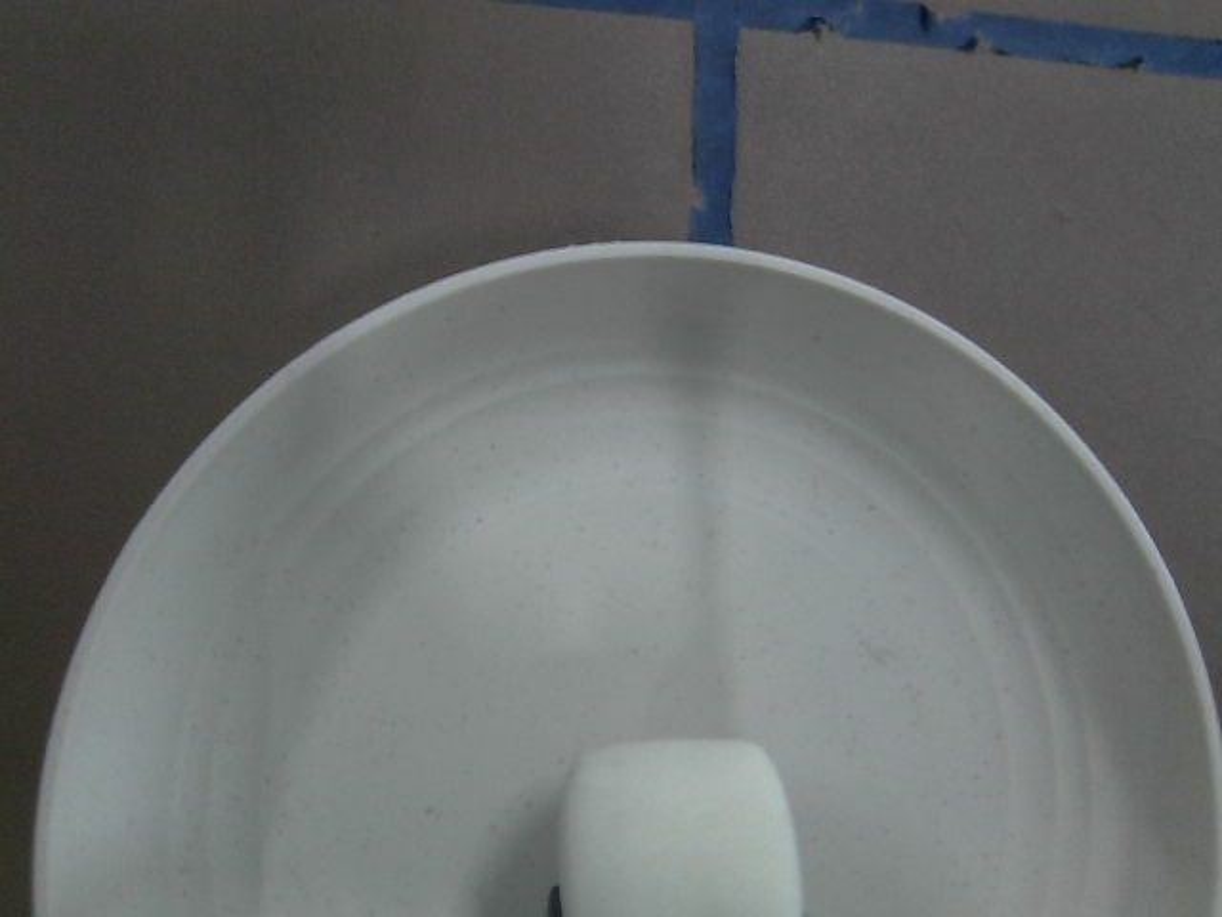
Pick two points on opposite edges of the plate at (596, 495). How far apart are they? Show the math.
Actual size ~ 18.1 cm
Edges: (109, 579), (1169, 579)
Apparent size = 1169 - 109 = 1060 px
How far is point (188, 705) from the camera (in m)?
0.150
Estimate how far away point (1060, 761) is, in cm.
17.1
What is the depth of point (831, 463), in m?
0.175
